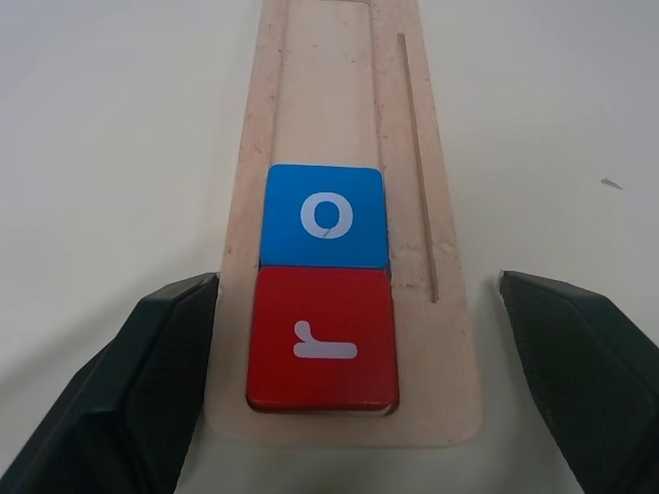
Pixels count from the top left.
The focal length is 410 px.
- between the wooden tray seen at <413, 155> and the surface at <262, 315> which is further from camera
- the wooden tray seen at <413, 155>
- Of the surface at <536, 292> and the surface at <430, 144>, which lies nearer to the camera?
- the surface at <536, 292>
- Tell me which of the surface at <287, 296> and the surface at <383, 73> sits nearer to the lens.
- the surface at <287, 296>
- For this image, determine the depth of the surface at <379, 286>. A rough figure will do. Spell it out.
- nine centimetres
- I'd like to know the distance between the wooden tray seen at <413, 155> and the surface at <287, 296>. A rough figure will do. Spell it out.
- six centimetres
- From the surface at <383, 73>, how far is the surface at <262, 315>? A rough figure will do. Spell it out.
- nine centimetres
